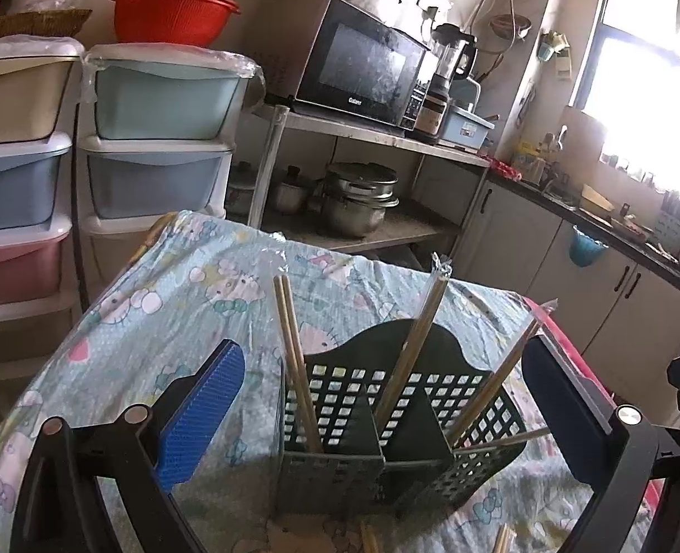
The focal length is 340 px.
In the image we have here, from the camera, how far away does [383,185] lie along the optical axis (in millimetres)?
996

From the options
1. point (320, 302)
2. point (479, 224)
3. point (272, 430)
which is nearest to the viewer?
point (272, 430)

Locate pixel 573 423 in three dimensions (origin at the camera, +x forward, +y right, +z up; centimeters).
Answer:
(6.6, 5.8, -3.9)

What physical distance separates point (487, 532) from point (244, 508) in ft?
0.693

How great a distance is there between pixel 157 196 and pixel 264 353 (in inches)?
16.80

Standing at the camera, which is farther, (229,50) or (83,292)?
(229,50)

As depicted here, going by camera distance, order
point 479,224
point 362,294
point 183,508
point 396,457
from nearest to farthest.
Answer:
point 183,508, point 396,457, point 362,294, point 479,224

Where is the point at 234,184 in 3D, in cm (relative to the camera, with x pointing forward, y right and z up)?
(93.0, -30.7, 25.7)

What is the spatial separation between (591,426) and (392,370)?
18.5cm

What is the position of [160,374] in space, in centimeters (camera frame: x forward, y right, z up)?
(29.9, -18.0, -9.9)

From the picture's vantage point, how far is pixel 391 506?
23.1 cm

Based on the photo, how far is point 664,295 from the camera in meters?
0.948

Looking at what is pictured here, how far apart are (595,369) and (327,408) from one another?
5.136 feet

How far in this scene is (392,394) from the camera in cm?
24.1

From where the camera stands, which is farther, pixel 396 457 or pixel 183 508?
pixel 396 457

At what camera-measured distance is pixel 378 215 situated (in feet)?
3.436

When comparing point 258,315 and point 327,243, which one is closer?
point 258,315

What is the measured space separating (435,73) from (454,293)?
780mm

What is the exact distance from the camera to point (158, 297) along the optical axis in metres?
0.380

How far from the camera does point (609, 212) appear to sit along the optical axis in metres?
1.299

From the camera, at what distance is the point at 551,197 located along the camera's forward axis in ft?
4.299

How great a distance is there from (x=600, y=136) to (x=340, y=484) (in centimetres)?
211.5

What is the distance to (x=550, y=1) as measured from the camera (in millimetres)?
1171
